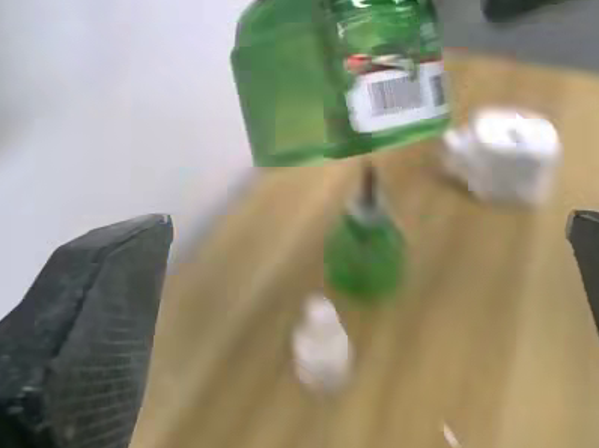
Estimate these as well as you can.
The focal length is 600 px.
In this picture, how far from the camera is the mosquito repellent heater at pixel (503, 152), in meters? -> I'd estimate 0.377 m.
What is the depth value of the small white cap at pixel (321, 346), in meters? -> 0.286 m.
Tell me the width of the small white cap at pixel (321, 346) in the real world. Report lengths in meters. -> Around 0.027 m, I'd say.
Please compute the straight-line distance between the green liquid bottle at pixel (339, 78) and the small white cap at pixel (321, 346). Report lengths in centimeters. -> It's about 20.7 cm.
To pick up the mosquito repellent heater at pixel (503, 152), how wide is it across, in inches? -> The mosquito repellent heater at pixel (503, 152): about 2.9 in.
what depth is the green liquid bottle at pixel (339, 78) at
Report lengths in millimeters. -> Roughly 102 mm from the viewpoint.
